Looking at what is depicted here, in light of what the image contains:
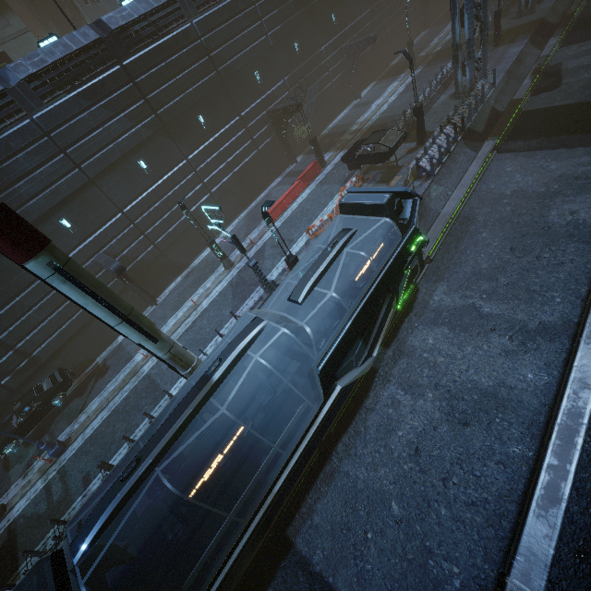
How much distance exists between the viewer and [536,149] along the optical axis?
17.1 m

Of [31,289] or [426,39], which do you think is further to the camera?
[426,39]

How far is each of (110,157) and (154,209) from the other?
3824mm

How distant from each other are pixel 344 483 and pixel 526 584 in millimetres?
5024

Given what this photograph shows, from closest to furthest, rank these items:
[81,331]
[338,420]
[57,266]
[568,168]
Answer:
[57,266]
[338,420]
[568,168]
[81,331]

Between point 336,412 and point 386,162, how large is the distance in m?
18.0

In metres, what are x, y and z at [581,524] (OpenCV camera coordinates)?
(7.17, 5.76, 7.42)

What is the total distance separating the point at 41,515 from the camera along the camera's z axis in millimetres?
13609

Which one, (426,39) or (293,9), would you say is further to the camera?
(426,39)

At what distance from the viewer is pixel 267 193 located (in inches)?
1035

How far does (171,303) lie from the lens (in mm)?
21000

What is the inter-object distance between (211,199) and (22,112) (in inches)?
441

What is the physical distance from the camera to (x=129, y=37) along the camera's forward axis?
59.2 feet

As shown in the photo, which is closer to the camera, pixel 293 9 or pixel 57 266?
pixel 57 266

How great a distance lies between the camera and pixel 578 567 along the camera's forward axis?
275 inches

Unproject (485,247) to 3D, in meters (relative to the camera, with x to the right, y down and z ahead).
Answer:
(9.12, -2.33, 14.20)

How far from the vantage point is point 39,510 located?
13867mm

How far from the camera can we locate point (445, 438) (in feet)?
32.6

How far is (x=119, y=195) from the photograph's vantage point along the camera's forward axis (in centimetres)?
1919

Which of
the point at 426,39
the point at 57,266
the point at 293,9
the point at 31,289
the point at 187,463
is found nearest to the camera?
the point at 57,266

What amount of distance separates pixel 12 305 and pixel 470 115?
30236 mm

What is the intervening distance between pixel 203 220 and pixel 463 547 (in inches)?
924

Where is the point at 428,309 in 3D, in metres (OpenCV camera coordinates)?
(6.00, 0.64, 13.30)
